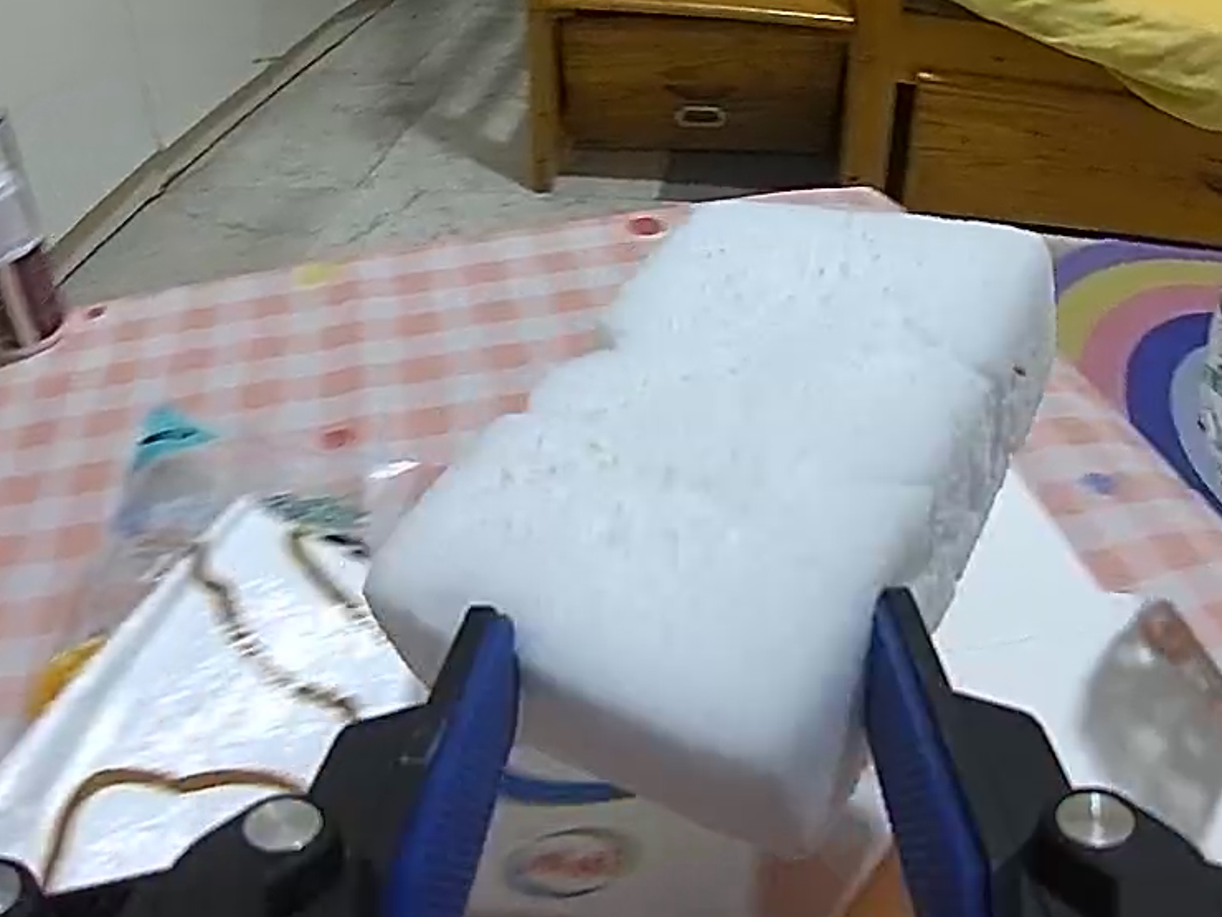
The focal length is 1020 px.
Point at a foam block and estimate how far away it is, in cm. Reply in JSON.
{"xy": [773, 465], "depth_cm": 12.8}
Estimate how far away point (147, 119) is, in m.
1.352
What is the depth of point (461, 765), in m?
0.088
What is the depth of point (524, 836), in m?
0.164
